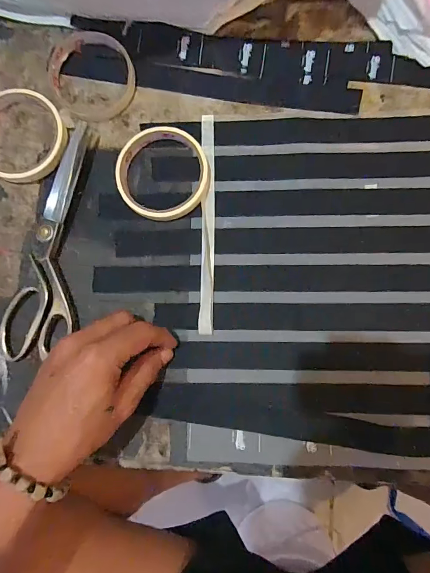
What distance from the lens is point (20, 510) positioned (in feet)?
0.748

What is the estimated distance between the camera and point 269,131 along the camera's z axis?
1.168 feet

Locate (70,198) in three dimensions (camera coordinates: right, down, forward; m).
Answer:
(-0.137, -0.083, 0.354)

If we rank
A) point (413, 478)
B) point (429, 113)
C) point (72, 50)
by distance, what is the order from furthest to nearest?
point (72, 50)
point (429, 113)
point (413, 478)

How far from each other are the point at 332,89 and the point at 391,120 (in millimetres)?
65

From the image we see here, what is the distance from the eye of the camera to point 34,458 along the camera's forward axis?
0.238 meters

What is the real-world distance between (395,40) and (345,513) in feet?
2.381

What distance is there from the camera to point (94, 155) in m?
0.363

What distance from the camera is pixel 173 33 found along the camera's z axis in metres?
0.367

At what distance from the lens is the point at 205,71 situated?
366 mm

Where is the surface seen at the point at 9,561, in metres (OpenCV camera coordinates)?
(-0.134, 0.180, 0.232)

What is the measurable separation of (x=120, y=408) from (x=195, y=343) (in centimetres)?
9.0

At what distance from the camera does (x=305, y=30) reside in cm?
35.4

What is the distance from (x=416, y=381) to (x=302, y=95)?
0.294 metres

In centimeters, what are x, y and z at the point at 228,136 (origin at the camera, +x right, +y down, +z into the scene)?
(1.5, -14.7, 35.7)

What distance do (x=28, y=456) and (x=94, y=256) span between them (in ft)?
0.599

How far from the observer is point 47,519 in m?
0.326

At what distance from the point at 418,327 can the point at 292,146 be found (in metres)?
0.211

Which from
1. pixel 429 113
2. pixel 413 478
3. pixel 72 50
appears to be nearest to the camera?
pixel 413 478

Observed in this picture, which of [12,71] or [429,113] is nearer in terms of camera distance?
[429,113]

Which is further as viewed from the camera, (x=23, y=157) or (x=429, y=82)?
(x=23, y=157)

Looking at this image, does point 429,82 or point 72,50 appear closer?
point 429,82

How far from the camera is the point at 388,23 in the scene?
0.332 metres
